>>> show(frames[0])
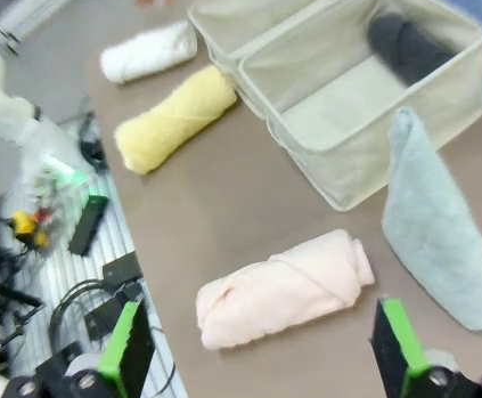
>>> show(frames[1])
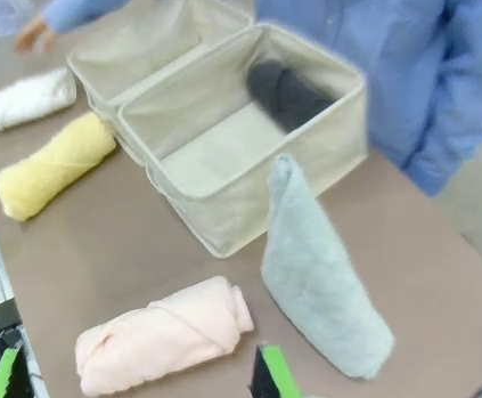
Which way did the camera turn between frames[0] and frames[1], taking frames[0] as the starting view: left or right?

Right.

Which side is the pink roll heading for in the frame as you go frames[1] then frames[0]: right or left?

Right.

